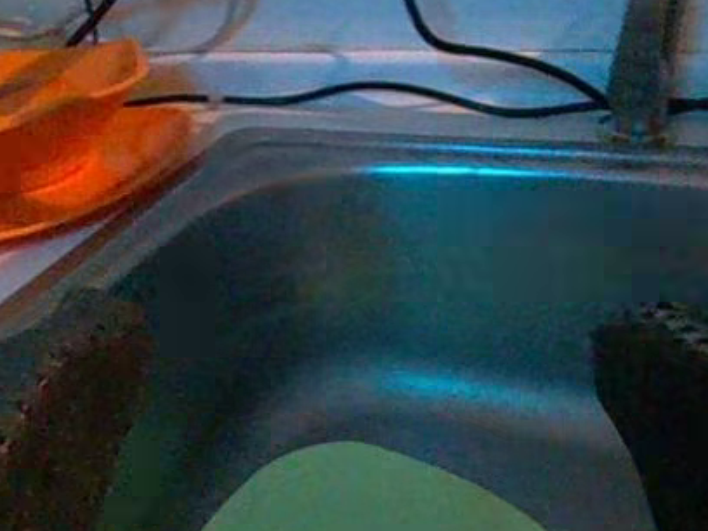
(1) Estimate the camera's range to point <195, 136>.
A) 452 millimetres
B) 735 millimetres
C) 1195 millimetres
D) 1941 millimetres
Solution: A) 452 millimetres
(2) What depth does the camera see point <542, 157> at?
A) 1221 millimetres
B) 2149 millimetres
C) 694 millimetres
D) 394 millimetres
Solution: D) 394 millimetres
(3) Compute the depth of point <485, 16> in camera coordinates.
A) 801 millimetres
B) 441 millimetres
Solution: B) 441 millimetres
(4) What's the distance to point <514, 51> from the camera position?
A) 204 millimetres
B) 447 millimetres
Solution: B) 447 millimetres
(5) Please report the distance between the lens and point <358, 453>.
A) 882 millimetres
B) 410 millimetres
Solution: B) 410 millimetres
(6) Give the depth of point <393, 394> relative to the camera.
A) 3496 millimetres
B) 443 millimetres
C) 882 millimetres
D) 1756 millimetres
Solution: B) 443 millimetres
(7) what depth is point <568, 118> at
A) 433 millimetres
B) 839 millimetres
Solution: A) 433 millimetres
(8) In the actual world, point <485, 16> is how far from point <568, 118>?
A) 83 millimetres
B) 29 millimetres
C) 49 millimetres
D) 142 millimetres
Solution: A) 83 millimetres
